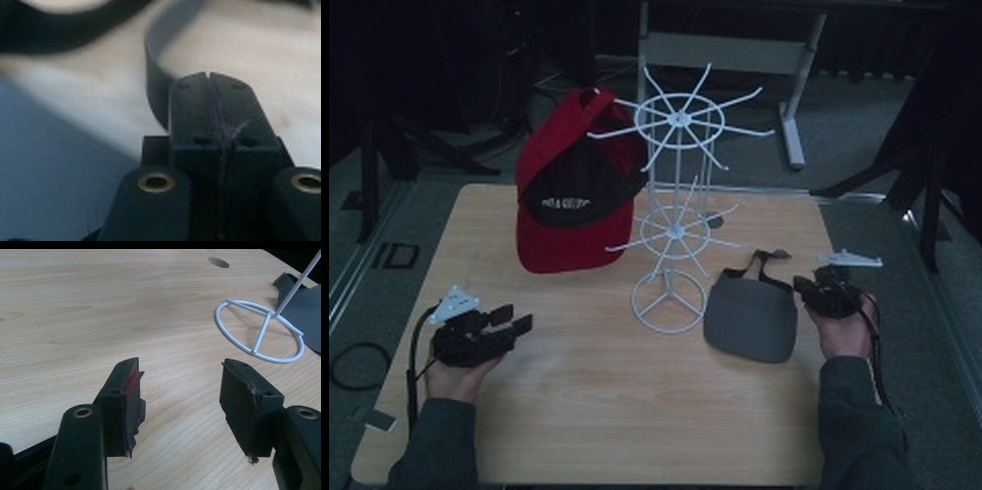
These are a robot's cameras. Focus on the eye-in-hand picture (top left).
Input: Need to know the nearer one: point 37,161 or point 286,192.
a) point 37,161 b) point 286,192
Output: b) point 286,192
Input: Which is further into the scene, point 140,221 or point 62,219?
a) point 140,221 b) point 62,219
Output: b) point 62,219
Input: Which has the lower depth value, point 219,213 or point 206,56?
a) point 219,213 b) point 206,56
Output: a) point 219,213
